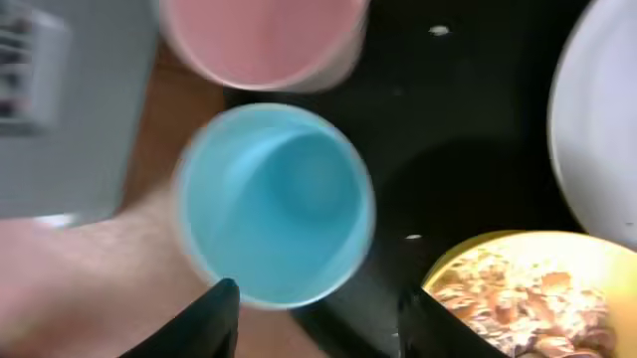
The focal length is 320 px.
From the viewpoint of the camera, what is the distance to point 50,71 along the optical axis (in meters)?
0.168

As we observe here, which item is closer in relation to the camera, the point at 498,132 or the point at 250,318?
the point at 498,132

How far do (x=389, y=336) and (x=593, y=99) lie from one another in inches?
6.89

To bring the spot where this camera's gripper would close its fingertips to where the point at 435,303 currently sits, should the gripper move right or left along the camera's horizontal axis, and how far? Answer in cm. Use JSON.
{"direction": "right", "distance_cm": 2.9}

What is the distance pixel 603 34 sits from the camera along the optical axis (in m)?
0.161

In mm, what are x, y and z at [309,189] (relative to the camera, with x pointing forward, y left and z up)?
(190, 4, -7)

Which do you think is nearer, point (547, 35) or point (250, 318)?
point (547, 35)

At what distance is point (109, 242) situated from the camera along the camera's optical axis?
0.252 meters

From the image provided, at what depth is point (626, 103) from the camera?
0.162 m

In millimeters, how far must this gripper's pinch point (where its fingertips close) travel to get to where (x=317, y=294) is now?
32

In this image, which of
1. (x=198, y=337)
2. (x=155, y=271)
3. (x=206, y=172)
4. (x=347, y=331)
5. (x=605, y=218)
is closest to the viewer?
(x=198, y=337)

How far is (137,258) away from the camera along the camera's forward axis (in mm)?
247

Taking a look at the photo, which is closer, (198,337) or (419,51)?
(198,337)

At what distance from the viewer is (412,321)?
8.0 centimetres

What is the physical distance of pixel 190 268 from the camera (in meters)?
0.237

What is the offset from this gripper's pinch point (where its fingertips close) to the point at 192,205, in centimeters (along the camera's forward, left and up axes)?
(3.9, 5.1, 2.3)

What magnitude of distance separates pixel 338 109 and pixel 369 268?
0.331 feet

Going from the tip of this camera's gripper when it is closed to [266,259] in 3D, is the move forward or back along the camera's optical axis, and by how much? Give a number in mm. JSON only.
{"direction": "forward", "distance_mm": 55}

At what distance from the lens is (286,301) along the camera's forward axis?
12.8 centimetres

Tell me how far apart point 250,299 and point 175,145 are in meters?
0.144

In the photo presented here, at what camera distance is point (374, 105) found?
0.192 meters

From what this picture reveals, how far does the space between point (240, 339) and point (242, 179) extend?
14.0 cm

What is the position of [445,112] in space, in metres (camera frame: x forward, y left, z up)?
(0.184, -0.074, 0.037)

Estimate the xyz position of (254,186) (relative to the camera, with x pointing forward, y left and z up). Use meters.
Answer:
(0.169, 0.032, -0.004)

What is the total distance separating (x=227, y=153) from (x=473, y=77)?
13.9 centimetres

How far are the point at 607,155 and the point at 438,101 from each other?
89 millimetres

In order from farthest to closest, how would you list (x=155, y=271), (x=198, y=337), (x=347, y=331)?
1. (x=155, y=271)
2. (x=347, y=331)
3. (x=198, y=337)
